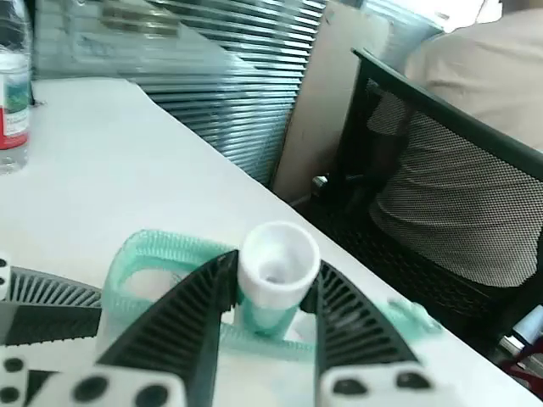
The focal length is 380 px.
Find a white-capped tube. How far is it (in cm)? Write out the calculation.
Pixel: (278, 259)
Endpoints: (238, 260), (305, 294)
Size in the image = sqrt((305 - 238)**2 + (294 - 260)**2) = 75 px
True size ~ 2.3 cm
Distance from the camera = focal length * true size / size in the image = 380 * 2.3 / 75 = 11.7 cm
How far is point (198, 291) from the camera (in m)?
0.106
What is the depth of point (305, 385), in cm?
32.0
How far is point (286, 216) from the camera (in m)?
0.475
